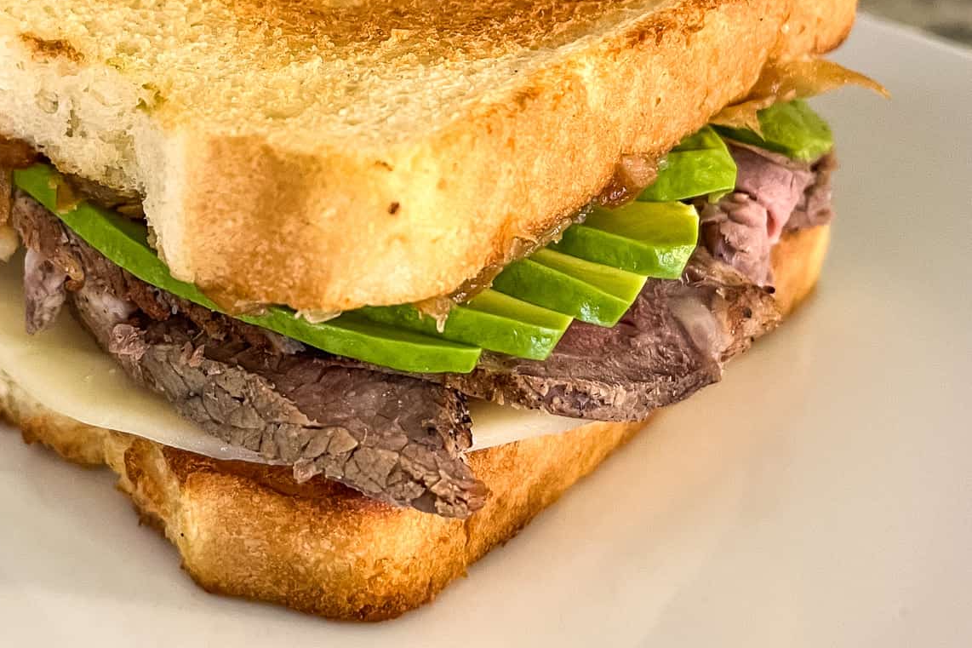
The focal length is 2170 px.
straight-line distance the white cheese slice at x=106, y=383 to the sliced roast beef at x=267, y=387 ... 28 mm
the toasted bread slice at x=351, y=42 observed depth ... 298 mm
distance from the green avocado slice at x=275, y=319 to the toasted bread slice at x=351, y=42 ... 42 mm
